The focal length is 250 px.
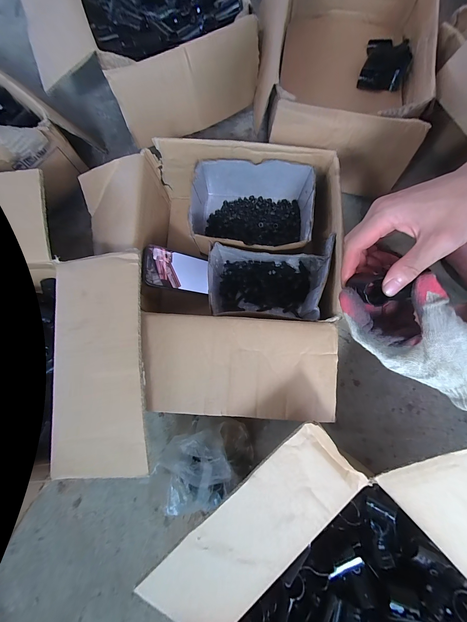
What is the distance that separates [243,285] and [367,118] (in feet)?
1.153

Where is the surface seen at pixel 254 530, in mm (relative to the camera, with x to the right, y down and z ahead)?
(24, 253, 285)

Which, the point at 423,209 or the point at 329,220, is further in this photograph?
the point at 329,220

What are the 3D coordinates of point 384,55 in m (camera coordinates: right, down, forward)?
(0.319, -0.543, 0.524)

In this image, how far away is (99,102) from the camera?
60.1 cm

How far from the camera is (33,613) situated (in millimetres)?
410

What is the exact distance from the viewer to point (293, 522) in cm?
29.3

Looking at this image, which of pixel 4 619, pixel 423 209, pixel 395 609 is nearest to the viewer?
pixel 423 209

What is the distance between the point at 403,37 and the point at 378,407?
0.801m

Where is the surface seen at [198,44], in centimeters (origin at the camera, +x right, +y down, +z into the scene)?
(-6.5, -48.6, 45.2)

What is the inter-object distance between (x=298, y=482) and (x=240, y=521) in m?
0.077

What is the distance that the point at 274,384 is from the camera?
34.3cm

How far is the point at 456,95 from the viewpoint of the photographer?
0.432m

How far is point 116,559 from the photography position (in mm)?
423

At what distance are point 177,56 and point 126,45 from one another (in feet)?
0.403

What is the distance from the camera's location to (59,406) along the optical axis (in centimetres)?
32.9

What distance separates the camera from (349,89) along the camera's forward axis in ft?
1.921

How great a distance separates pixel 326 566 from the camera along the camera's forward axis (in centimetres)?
32.0

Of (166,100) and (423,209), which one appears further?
(166,100)

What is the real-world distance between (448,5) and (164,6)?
28.20 inches

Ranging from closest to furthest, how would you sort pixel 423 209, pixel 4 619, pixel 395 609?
pixel 423 209
pixel 395 609
pixel 4 619

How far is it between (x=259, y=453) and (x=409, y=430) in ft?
0.922
